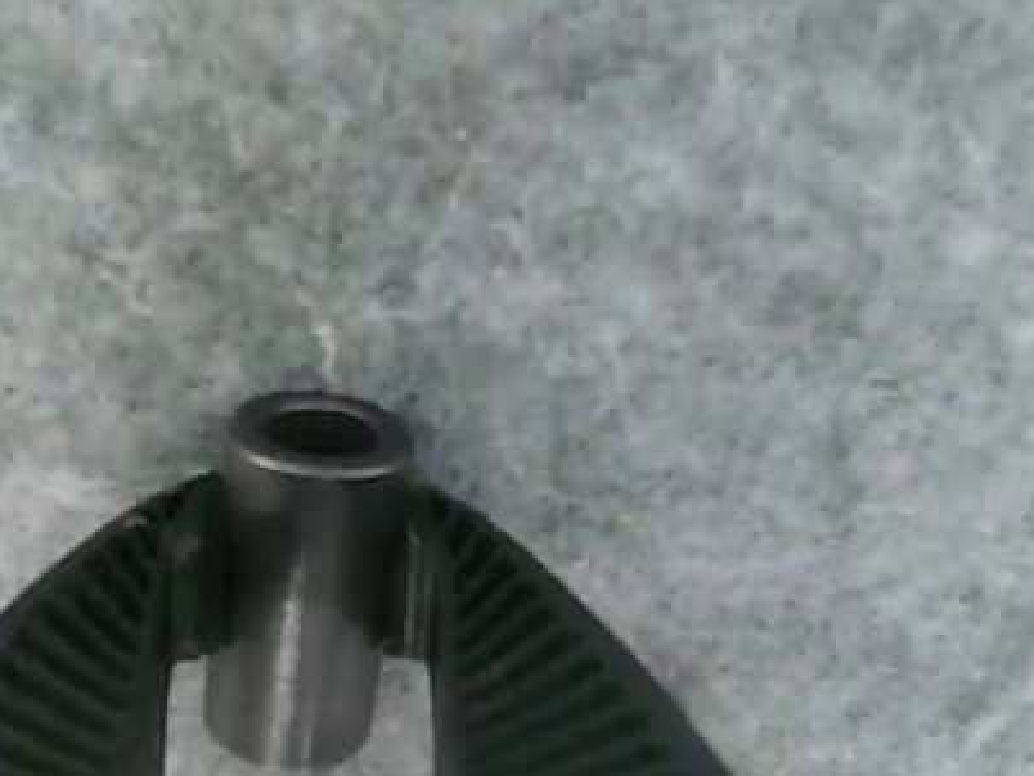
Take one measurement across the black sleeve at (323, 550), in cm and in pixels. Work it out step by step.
Real size: about 3.8 cm
Opposite edges: (306, 768), (336, 396)
Size in pixels = sqrt((336 - 306)^2 + (768 - 396)^2) = 373 px
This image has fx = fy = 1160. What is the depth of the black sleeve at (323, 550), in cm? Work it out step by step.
Depth = focal length * real size / size in pixels = 1160 * 3.8 / 373 = 11.8 cm
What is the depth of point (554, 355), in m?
0.12
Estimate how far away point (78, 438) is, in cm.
12.5
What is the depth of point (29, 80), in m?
0.11
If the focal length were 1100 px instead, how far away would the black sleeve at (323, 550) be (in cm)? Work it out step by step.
Depth = focal length * real size / size in pixels = 1100 * 3.8 / 373 = 11.2 cm
